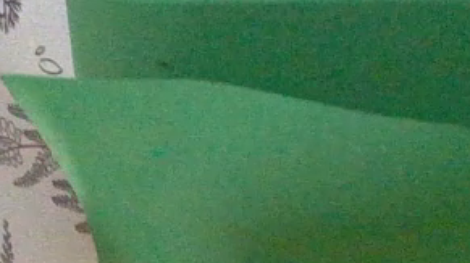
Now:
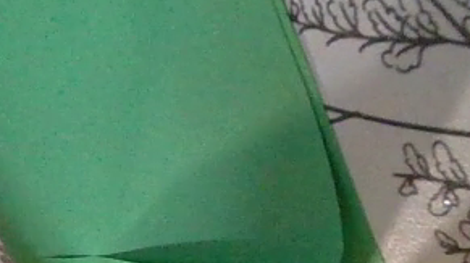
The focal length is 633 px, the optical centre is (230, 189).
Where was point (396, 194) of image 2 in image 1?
out of view
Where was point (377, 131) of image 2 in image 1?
out of view
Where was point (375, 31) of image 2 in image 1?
out of view
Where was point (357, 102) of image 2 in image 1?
out of view
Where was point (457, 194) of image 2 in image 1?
out of view
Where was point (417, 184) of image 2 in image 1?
out of view
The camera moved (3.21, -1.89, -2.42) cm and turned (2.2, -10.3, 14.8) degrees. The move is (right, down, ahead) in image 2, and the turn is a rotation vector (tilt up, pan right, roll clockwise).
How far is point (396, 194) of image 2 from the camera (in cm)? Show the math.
In image 1: out of view, so can't triangulate
Depth by eye ~ 6.4 cm
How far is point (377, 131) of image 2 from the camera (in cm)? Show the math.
In image 1: out of view, so can't triangulate
Depth by eye ~ 6.2 cm
